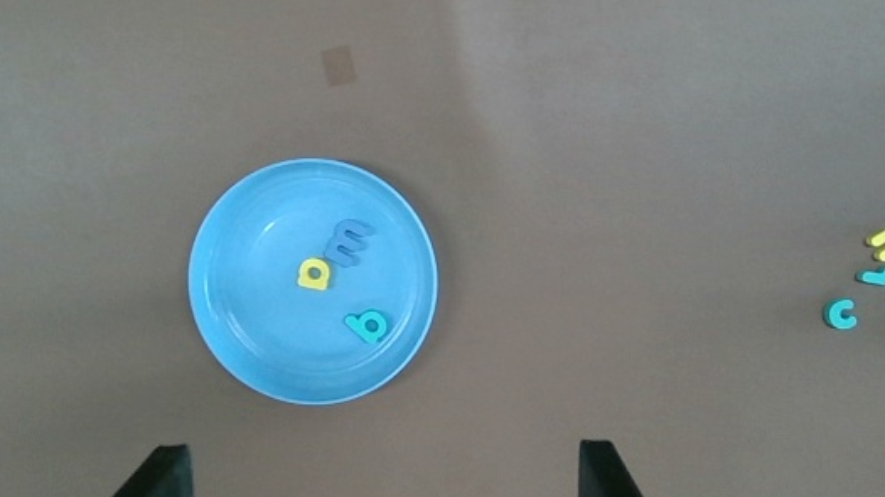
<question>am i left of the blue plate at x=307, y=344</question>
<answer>no</answer>
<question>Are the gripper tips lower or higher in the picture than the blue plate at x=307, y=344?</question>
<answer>lower</answer>
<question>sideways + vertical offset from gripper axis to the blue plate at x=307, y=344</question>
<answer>left 9.2 cm, down 8.5 cm</answer>
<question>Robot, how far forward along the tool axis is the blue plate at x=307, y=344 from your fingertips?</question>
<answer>37.3 cm</answer>
